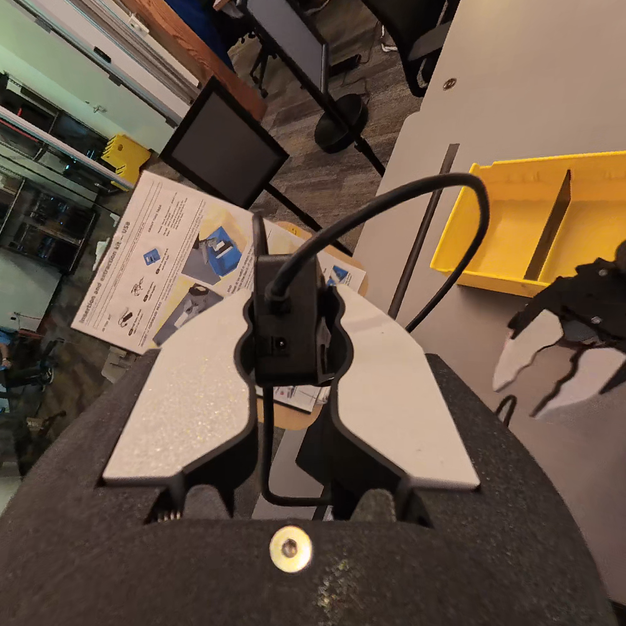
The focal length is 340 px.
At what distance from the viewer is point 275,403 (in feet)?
1.960

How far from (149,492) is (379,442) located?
45mm

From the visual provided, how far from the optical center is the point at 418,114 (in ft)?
2.954

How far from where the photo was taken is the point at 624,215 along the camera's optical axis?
56.0 centimetres

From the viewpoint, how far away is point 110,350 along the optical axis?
351.0cm

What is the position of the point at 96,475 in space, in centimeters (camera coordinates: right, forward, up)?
(-4.0, 6.0, -3.0)

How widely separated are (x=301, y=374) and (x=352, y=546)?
6.4 centimetres

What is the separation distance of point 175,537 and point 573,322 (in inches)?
15.27

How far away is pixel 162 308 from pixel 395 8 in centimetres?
130.0

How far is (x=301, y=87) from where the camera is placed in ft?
9.031

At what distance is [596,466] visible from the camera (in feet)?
1.590

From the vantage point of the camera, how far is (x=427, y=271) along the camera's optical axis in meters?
0.739

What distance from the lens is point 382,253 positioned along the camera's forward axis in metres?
0.826

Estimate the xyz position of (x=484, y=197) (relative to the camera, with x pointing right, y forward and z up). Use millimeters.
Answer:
(80, 163, 54)

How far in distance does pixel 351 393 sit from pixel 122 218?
58.4cm

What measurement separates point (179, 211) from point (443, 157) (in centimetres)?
62.4

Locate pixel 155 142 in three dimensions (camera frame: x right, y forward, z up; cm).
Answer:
(-212.8, 438.4, 228.0)

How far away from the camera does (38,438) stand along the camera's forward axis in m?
3.860
